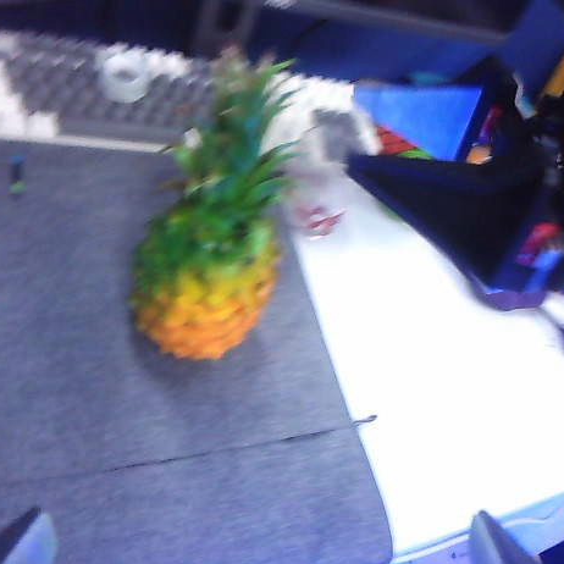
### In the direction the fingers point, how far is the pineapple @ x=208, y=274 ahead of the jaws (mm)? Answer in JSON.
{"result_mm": 255}

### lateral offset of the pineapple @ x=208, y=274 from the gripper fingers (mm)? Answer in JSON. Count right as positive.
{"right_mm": -60}

